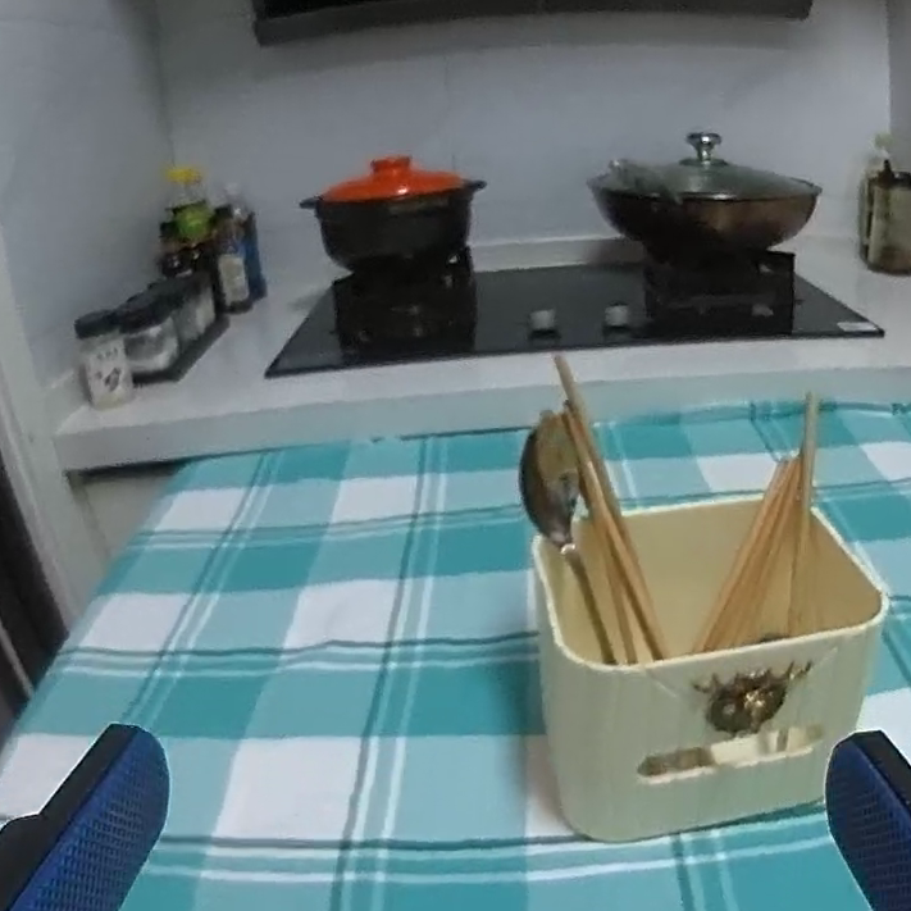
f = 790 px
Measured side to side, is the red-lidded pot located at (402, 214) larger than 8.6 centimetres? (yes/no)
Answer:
yes
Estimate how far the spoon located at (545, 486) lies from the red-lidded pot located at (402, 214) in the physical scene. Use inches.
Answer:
26.3 inches
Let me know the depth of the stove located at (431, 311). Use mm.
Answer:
1004 millimetres
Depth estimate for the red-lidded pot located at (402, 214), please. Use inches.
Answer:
37.2 inches
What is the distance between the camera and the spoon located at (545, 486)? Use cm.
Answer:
40.0 centimetres
